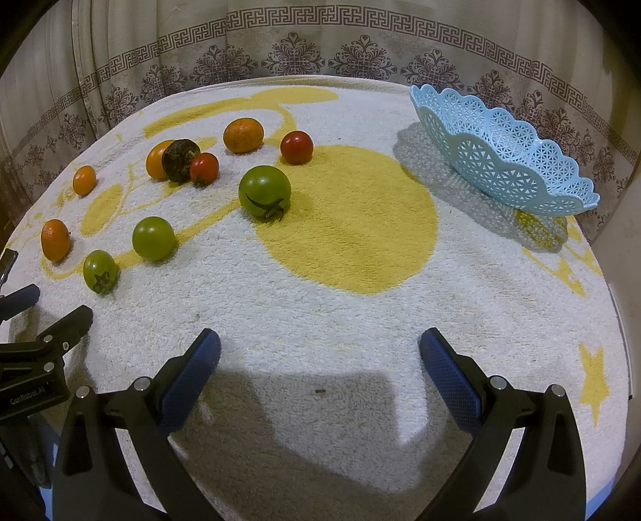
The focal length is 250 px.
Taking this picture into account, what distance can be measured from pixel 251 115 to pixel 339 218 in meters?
0.227

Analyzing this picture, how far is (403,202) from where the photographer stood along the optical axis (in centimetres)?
16.5

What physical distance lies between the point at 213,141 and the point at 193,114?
0.126m

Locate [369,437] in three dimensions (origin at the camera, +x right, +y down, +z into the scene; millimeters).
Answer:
(22, 73, 83)

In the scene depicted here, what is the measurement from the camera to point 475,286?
12.1cm

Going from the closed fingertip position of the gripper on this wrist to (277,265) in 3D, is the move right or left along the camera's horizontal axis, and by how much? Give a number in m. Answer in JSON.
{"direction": "left", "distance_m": 0.024}

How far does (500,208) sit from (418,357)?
0.150 m

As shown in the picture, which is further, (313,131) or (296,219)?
(313,131)

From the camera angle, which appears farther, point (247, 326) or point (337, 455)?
point (247, 326)

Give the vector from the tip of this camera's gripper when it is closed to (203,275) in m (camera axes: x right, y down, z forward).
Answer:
(-0.068, -0.029, 0.003)

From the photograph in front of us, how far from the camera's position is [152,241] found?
125 millimetres

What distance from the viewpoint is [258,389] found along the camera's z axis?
0.317 feet

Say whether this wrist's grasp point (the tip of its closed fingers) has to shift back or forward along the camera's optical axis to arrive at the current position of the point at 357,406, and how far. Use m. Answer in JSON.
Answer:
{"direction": "back", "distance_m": 0.038}

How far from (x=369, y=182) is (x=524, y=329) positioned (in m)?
0.151

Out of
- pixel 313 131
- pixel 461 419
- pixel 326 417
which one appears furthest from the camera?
pixel 313 131

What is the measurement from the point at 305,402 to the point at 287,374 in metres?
0.015

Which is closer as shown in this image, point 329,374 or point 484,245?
point 329,374

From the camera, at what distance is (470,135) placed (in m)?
0.114

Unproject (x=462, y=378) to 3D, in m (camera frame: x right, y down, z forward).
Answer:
(0.049, 0.039, 0.067)

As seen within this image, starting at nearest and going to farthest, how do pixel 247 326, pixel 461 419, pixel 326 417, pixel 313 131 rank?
pixel 461 419 < pixel 326 417 < pixel 247 326 < pixel 313 131

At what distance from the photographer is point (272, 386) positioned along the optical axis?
0.321 ft

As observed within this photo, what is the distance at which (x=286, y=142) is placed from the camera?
0.619 feet

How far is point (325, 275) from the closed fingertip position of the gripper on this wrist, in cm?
3.0

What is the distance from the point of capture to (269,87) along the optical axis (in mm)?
369

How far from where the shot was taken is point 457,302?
0.382 feet

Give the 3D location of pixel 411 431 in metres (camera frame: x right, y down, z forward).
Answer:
(0.040, 0.073, 0.083)

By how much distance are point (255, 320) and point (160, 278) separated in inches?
2.80
